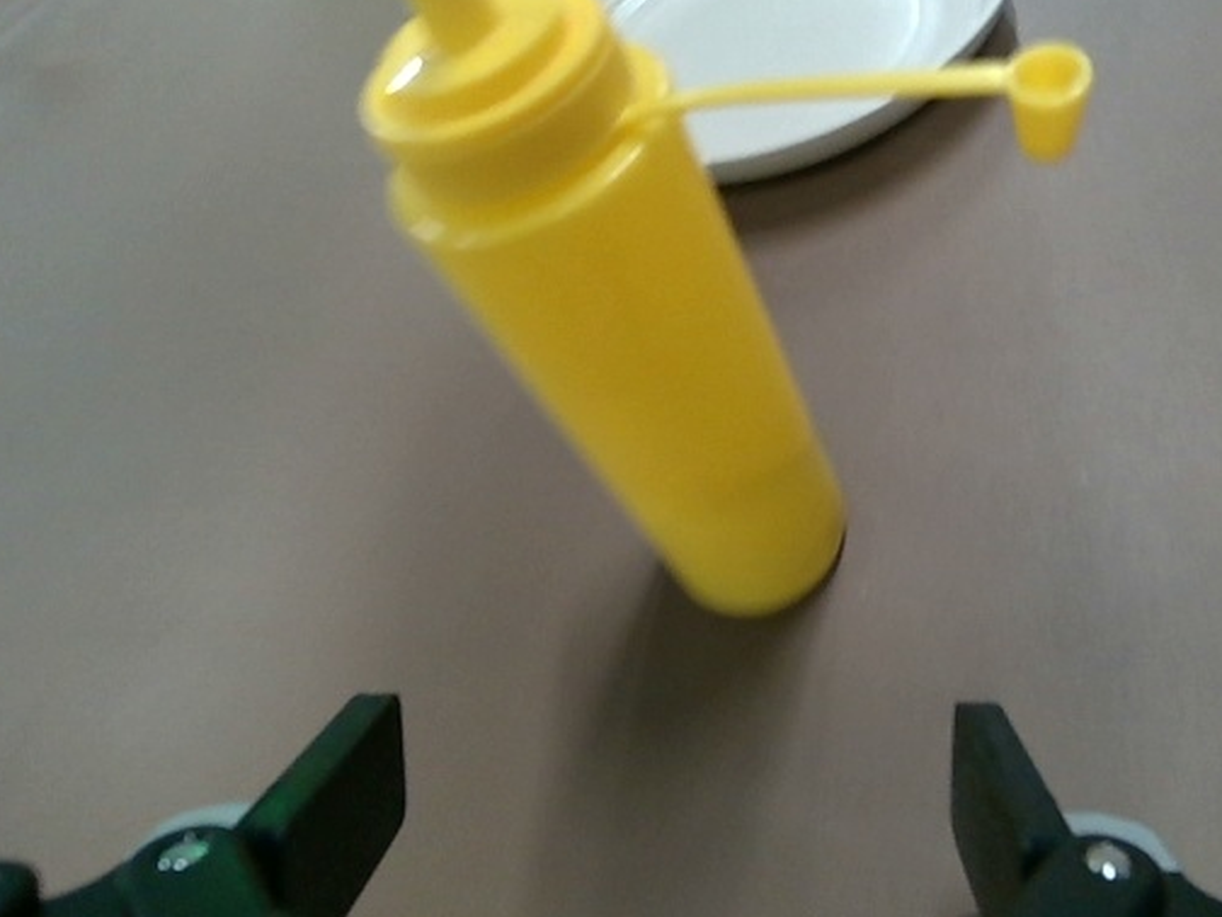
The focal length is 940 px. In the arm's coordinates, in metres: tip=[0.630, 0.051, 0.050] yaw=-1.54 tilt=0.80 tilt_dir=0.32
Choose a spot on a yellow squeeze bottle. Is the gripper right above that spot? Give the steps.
Yellow squeeze bottle: at (573, 224)
Spot straight below the gripper: (762, 786)
Offset right in the image ≈ 0.011 m (measured in the arm's xy plane; from this camera angle, the point appears left of the landing spot)
Offset up in the image ≈ 0.042 m
Image right, in the arm's axes = (cos(yaw), sin(yaw)) = (cos(-1.54), sin(-1.54)) = (0.031, -1.000)
Image up, in the arm's axes = (-sin(yaw), cos(yaw)) = (1.000, 0.031)
Move = offset right × image right + offset up × image up = 0.011 × (0.031, -1.000) + 0.042 × (1.000, 0.031) = (0.042, -0.010) m
New position = tip + move = (0.630, 0.051) + (0.042, -0.010) = (0.672, 0.041) m
Distance to move = √(0.042² + (-0.010)²) = 0.043 m
Lined up (within 0.02 m)? 0.043 ≥ 0.02, so no
